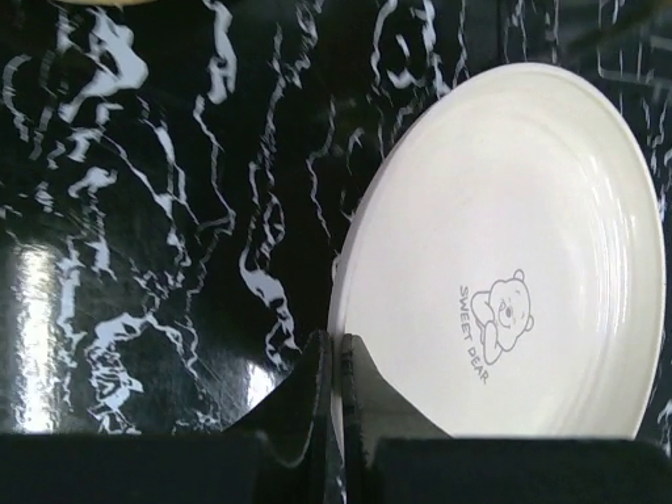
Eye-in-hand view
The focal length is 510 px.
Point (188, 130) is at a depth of 27.8 centimeters.
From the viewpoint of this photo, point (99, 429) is 26.7 centimeters away.
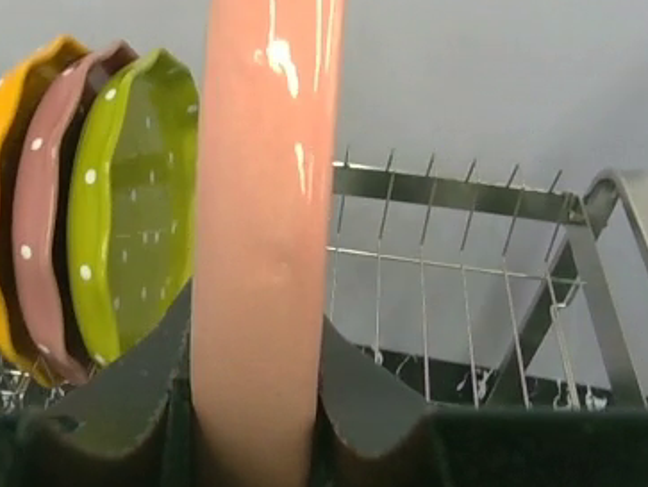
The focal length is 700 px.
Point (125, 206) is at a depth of 33.9 centimeters.
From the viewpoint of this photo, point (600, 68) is 56.8 centimeters away.
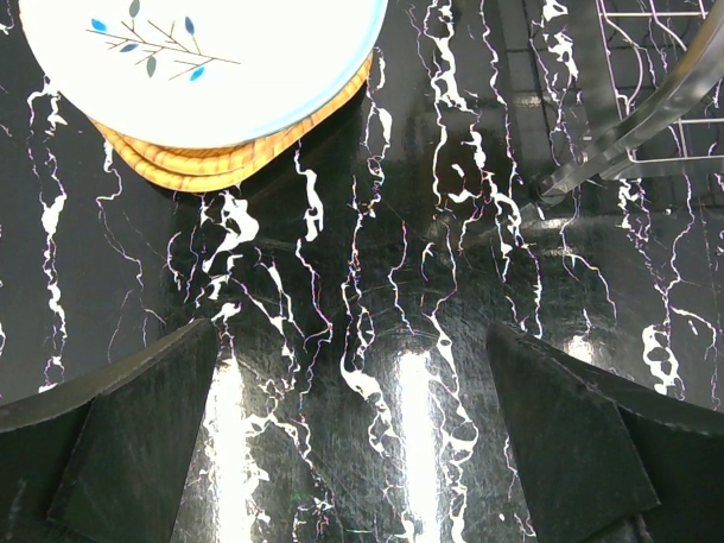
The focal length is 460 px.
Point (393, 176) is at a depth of 33.9 centimeters.
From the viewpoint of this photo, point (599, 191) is 35.1 centimeters away.
